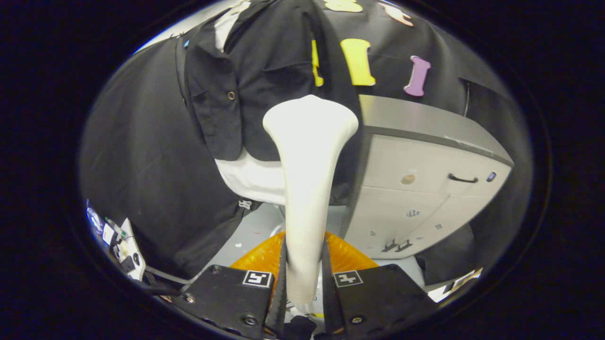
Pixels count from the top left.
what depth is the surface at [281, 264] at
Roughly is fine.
roughly 3 inches

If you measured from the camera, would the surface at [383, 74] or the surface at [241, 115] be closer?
the surface at [241, 115]

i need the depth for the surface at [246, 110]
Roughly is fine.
roughly 11 inches

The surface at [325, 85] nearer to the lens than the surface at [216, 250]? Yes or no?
yes

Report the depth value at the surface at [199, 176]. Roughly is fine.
roughly 38 inches

